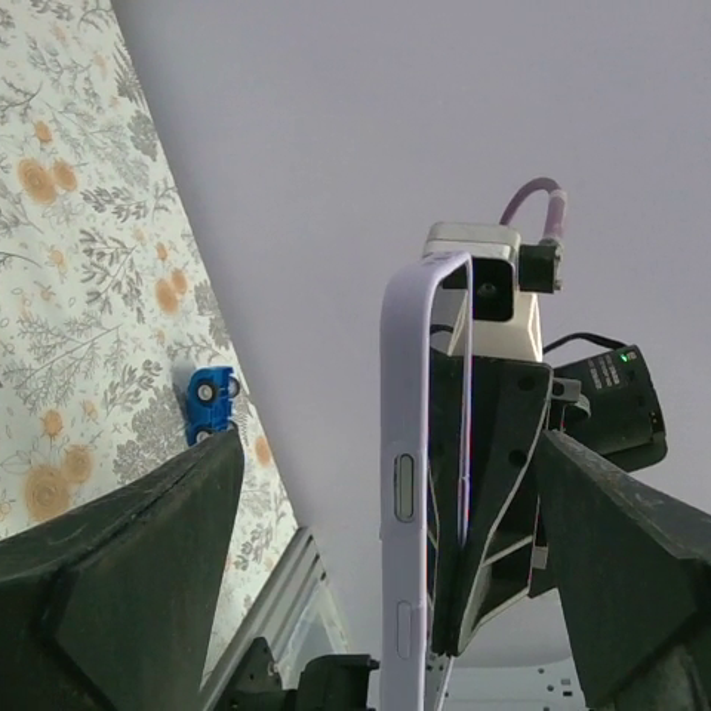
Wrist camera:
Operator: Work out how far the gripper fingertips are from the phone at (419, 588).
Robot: about 1.8 inches
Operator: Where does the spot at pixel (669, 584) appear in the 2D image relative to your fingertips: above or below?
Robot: below
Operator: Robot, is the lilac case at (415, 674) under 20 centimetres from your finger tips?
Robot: yes
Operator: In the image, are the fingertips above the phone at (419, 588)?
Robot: yes
